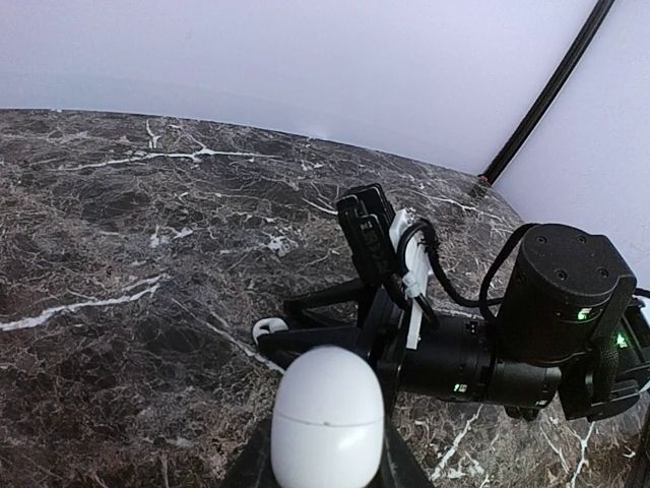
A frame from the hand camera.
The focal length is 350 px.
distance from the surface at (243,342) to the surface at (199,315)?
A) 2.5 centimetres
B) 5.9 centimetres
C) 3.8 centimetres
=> C
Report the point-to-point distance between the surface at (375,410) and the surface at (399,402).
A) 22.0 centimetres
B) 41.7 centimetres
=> A
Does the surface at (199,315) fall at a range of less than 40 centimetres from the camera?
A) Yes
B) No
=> A
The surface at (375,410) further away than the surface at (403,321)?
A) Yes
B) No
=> B
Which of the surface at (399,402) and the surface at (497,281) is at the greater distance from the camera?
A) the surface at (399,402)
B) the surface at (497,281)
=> B
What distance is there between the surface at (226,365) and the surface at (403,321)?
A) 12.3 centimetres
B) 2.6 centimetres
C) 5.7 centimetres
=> A
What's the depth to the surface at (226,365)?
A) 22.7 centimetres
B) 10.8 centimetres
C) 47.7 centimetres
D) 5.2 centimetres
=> A
